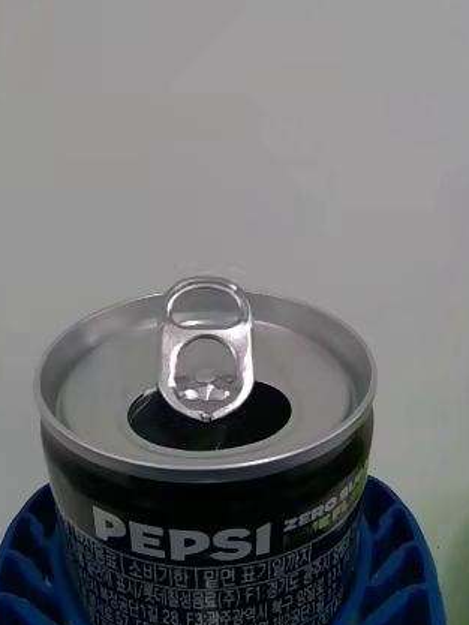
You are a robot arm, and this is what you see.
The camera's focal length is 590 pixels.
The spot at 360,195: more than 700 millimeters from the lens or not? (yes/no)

no

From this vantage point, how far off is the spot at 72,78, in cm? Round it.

approximately 27 centimeters

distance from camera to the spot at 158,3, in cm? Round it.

approximately 28 centimeters

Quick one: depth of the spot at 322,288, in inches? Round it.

approximately 14 inches

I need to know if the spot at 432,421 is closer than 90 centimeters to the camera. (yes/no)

yes

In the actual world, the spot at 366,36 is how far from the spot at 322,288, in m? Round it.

approximately 0.14 meters

